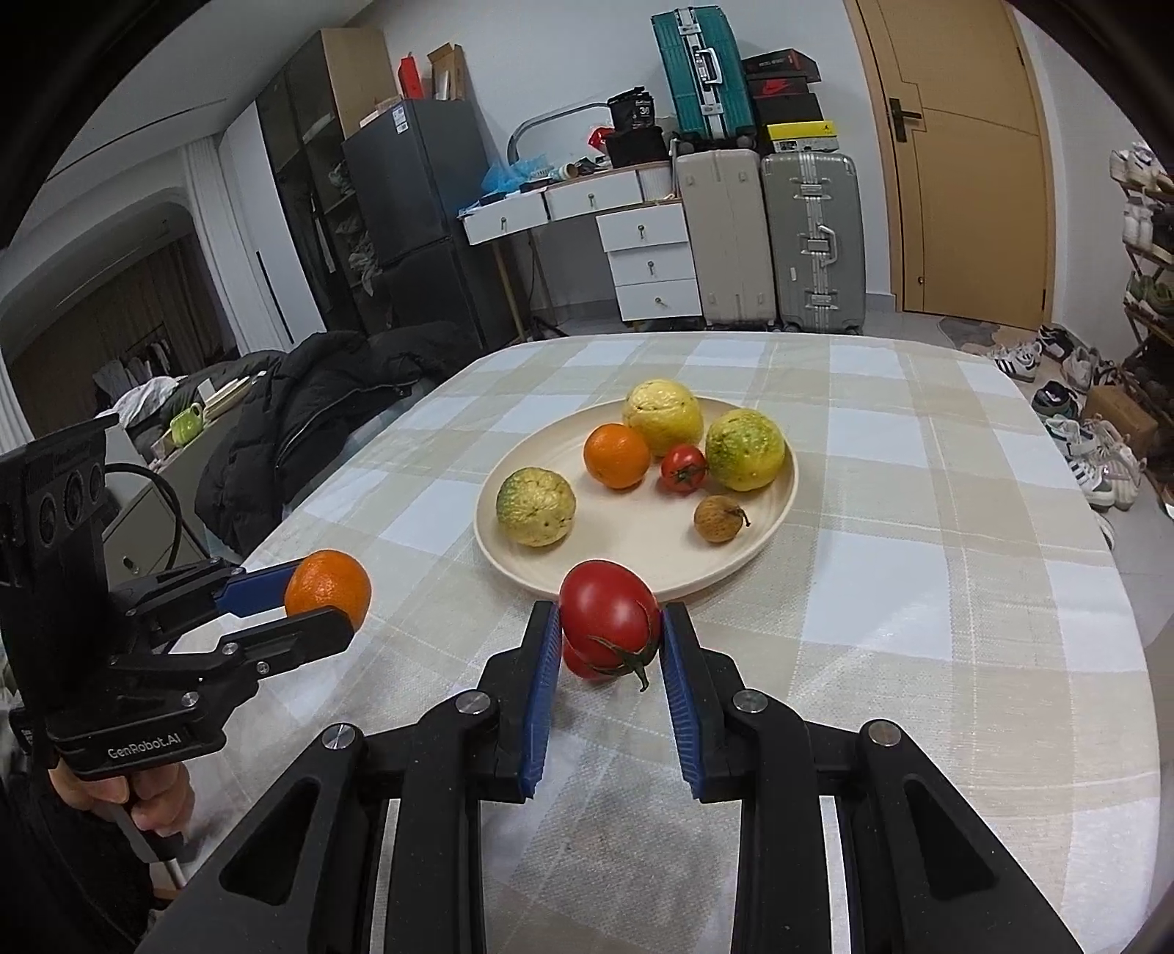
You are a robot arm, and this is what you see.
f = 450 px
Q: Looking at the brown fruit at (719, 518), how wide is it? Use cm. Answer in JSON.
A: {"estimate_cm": 2.5}
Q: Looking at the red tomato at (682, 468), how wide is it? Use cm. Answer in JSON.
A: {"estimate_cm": 2.7}
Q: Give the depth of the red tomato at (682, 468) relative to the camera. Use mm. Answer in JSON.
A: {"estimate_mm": 257}
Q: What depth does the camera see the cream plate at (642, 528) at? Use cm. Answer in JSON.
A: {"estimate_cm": 26.1}
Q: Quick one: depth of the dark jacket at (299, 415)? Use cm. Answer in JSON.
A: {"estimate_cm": 63.8}
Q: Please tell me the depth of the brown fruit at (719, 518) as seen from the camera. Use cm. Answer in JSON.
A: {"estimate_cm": 22.4}
